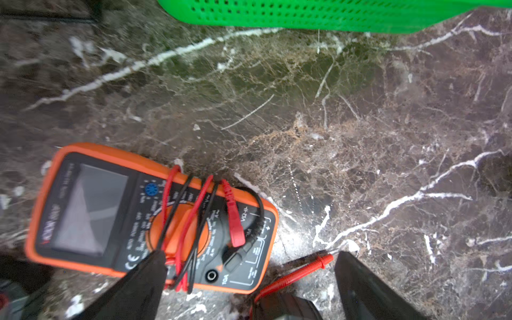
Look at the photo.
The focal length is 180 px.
The gap from the gripper tips to the orange multimeter located at (138,213) is around 9.1 centimeters.
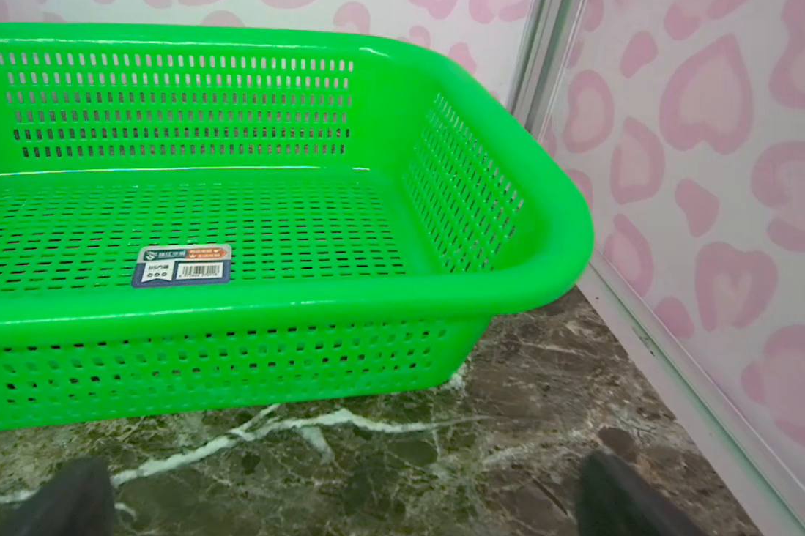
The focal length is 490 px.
The gap from the gripper tips to the sticker located at (183,267) is around 21.9 centimeters.
